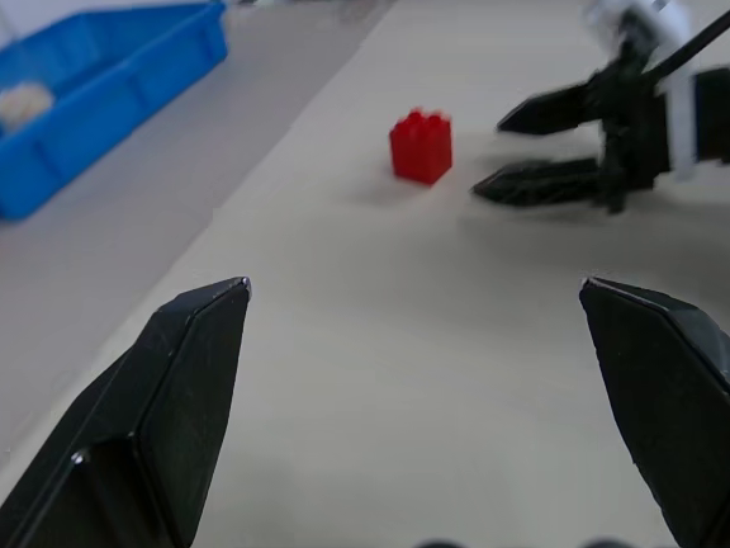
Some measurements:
Query: The red cube at pixel column 421, row 147 is how far from the camera? Tell me briefly.
Result: Its depth is about 32.6 cm.
Query: The spot at pixel column 417, row 163 is how far from the camera? Tell me briefly.
Result: Its depth is about 33.4 cm.
Query: The spot at pixel column 421, row 145 is how far from the camera? Tell me briefly.
Result: Its depth is about 32.4 cm.
Query: The spot at pixel column 202, row 423 is how far from the camera? Tell me briefly.
Result: Its depth is about 7.5 cm.
Query: The spot at pixel column 668, row 381 is how far from the camera? Tell me briefly.
Result: Its depth is about 7.3 cm.
